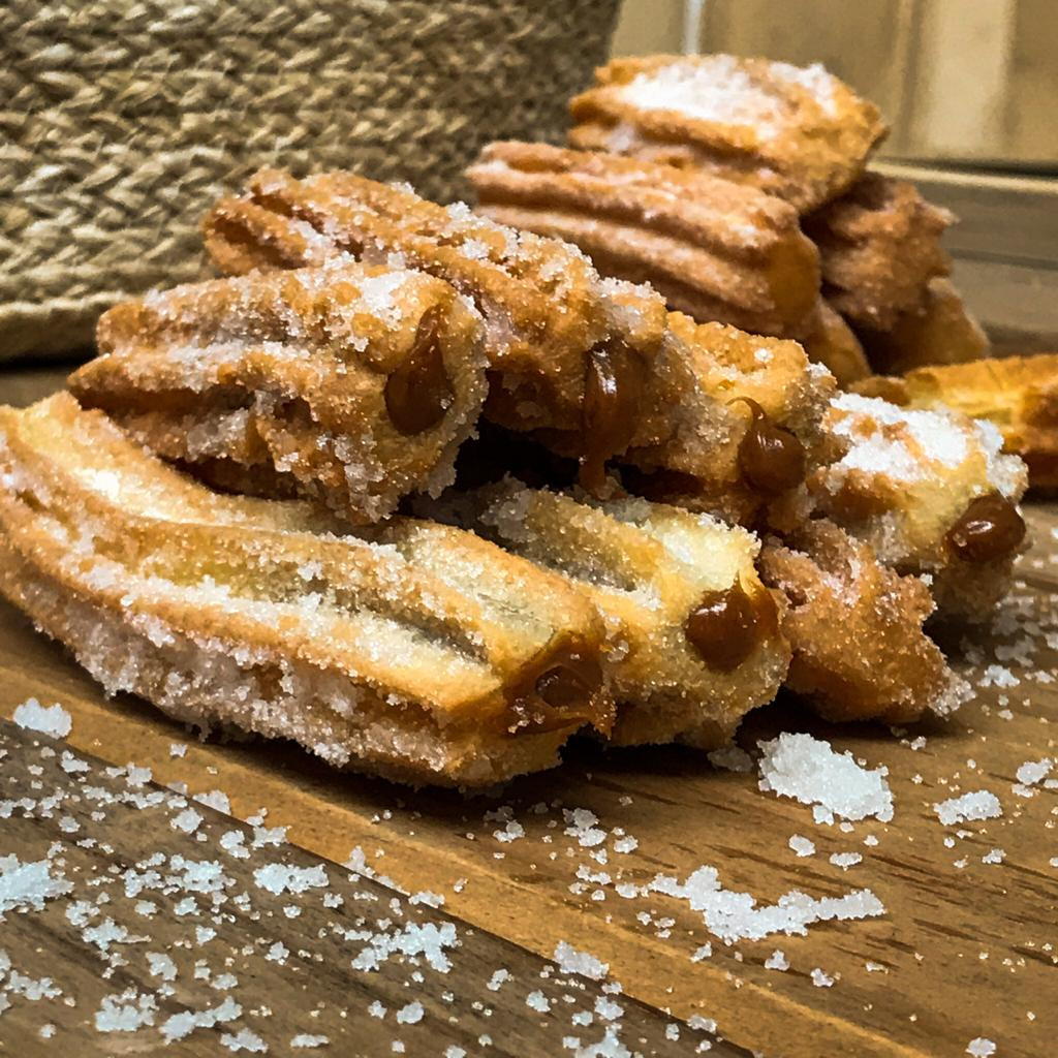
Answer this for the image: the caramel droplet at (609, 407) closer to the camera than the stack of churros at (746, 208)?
Yes
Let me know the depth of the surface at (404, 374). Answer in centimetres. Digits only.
28.4
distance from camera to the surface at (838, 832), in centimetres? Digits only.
28.9
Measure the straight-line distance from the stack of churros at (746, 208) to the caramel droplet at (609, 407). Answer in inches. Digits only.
4.3
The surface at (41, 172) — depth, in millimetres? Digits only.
436
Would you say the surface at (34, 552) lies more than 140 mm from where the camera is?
Yes
